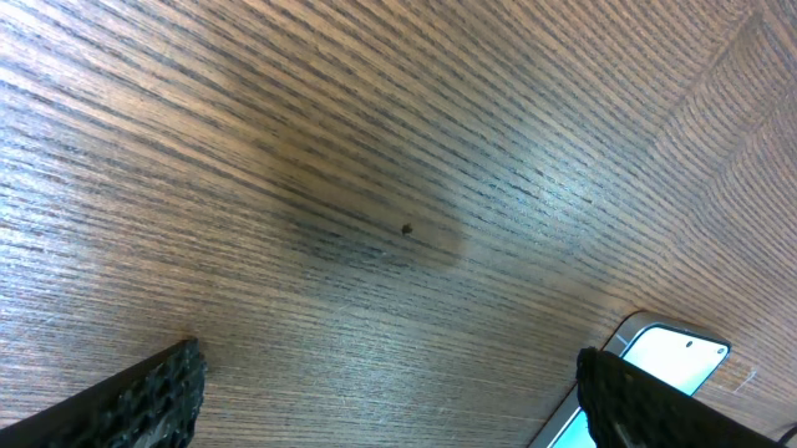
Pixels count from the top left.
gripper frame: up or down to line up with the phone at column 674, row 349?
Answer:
Down.
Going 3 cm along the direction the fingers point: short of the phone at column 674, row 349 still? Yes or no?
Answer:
Yes.
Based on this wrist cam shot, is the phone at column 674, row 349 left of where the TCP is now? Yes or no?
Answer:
No.
